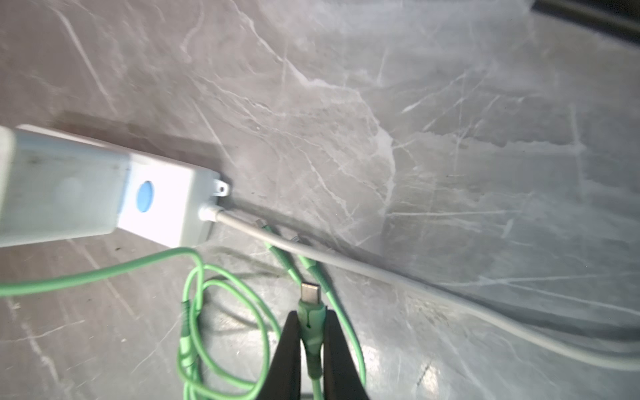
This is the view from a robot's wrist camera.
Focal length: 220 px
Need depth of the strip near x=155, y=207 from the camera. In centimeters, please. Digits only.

14.9

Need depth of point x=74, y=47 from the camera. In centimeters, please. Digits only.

21.5

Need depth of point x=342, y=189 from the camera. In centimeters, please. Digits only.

14.9

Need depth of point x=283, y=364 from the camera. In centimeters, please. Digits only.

6.6

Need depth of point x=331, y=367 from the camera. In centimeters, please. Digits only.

6.6

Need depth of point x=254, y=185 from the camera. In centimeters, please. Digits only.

16.4

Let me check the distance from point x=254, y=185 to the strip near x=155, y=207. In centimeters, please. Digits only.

6.5

